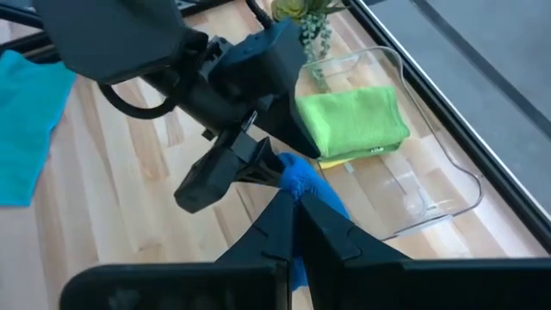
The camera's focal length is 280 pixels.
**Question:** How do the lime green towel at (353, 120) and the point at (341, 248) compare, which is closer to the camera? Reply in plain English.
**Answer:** Of the lime green towel at (353, 120) and the point at (341, 248), the lower depth value goes to the point at (341, 248).

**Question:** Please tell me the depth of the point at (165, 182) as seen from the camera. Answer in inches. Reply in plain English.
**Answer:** Looking through the camera, the point at (165, 182) is about 17.6 in away.

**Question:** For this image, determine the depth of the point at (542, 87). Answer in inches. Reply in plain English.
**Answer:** Looking through the camera, the point at (542, 87) is about 59.8 in away.

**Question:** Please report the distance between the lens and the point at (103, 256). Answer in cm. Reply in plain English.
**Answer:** The point at (103, 256) is at a depth of 40.5 cm.

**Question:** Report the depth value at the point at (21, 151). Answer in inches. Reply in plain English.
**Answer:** Seen from the camera, the point at (21, 151) lies at a depth of 18.4 in.

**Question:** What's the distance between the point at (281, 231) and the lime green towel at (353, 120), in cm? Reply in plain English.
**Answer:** The point at (281, 231) and the lime green towel at (353, 120) are 37.3 cm apart.

